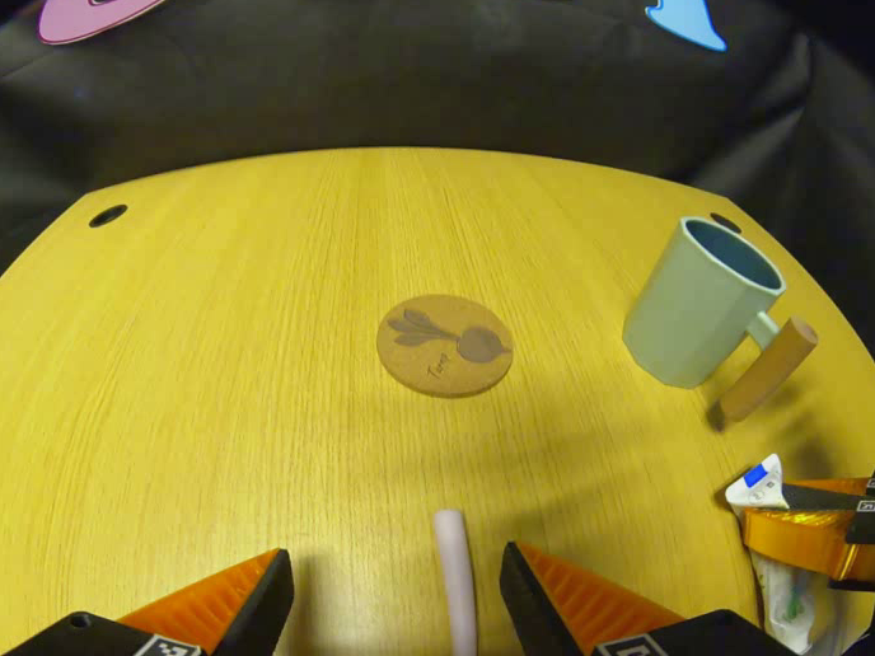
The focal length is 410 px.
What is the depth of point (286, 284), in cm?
26.9
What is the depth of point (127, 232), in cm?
32.7
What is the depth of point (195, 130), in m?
0.372
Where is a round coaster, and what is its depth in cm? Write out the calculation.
Location: (447, 345)
Edges: (377, 345), (513, 345)
Size in the image = 513 - 377 = 136 px
True size ≈ 8.0 cm
Depth = focal length × true size / size in the image = 410 × 8.0 / 136 = 24.1 cm
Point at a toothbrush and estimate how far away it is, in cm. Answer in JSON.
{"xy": [459, 635], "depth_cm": 13.7}
